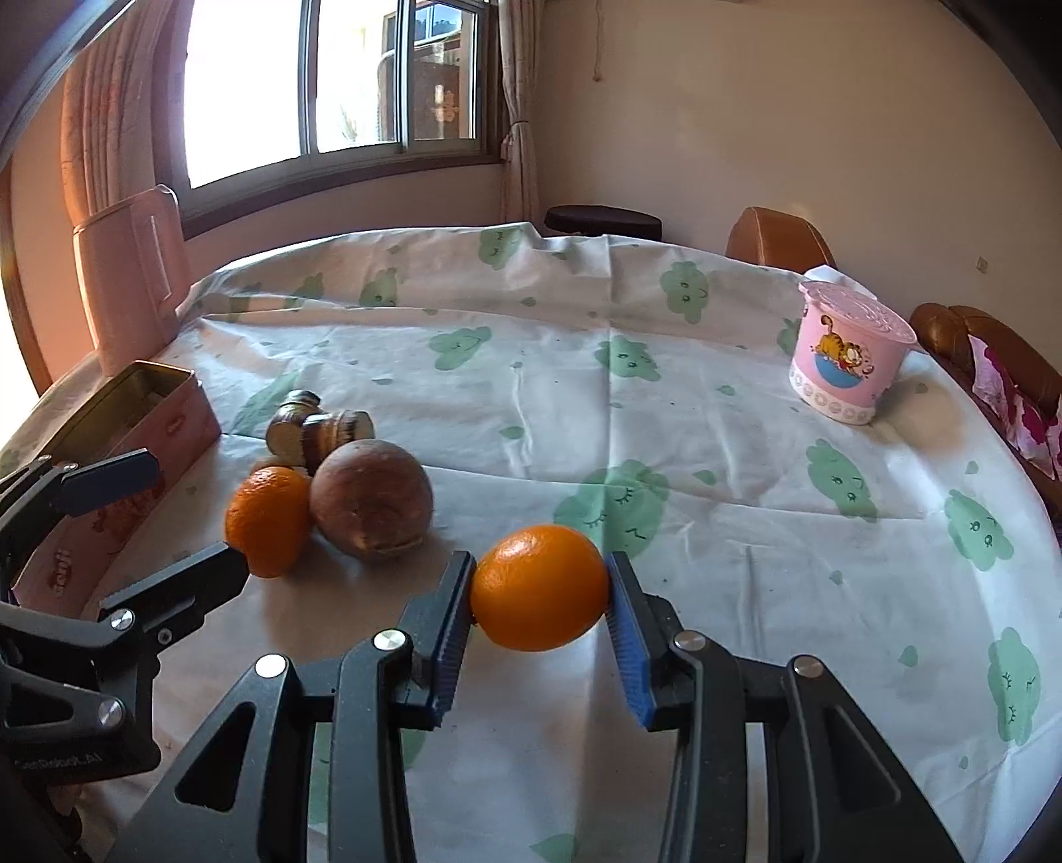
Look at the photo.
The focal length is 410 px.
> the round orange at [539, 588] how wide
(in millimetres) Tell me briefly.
roughly 37 mm
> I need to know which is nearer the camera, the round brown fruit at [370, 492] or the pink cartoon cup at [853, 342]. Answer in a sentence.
The round brown fruit is closest.
